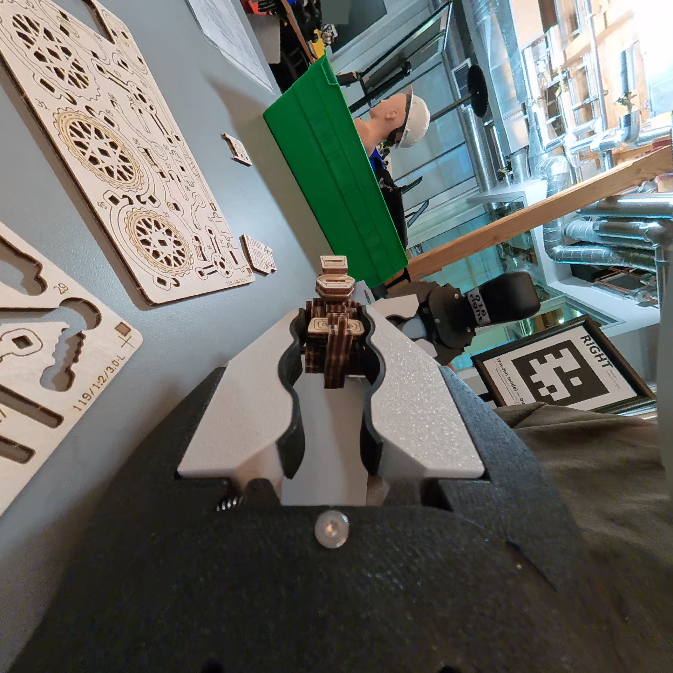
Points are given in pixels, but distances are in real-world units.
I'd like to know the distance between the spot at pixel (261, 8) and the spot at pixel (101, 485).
3.3 m.
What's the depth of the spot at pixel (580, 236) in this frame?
3.1 m.
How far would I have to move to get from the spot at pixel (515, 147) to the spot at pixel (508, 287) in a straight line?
5.5 m.
